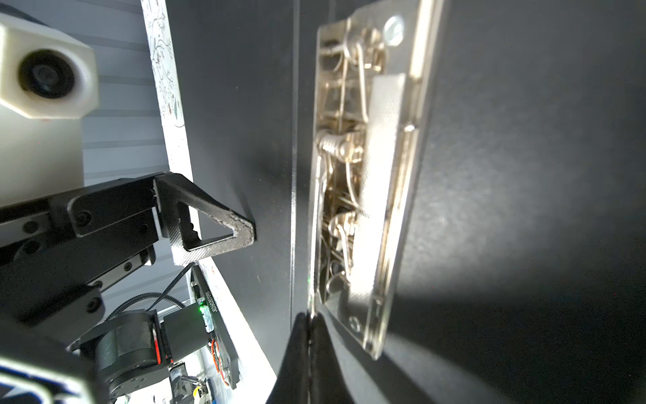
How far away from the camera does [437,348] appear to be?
0.209 ft

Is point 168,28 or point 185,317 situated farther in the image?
point 185,317

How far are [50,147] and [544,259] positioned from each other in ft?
0.64

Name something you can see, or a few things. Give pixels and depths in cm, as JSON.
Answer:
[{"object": "metal clip", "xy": [363, 175], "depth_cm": 7.1}]

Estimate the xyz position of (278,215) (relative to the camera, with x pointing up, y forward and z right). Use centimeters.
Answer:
(-1.0, 12.6, -1.8)

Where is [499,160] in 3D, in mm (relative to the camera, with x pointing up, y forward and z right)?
(7, 44, 37)

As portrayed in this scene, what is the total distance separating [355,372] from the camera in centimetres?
9.6

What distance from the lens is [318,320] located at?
0.09m

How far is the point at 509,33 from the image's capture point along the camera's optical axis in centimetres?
3.9

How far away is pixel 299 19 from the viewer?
3.16 inches

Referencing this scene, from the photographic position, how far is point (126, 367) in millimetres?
263

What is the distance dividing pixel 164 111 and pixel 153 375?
0.38 meters

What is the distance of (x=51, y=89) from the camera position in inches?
3.92

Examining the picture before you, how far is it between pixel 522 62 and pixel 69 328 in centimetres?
19.6

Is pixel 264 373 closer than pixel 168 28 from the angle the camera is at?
Yes

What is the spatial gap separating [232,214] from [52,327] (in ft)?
0.32

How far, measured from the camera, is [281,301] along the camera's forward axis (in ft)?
0.47

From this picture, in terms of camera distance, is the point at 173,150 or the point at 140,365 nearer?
the point at 140,365
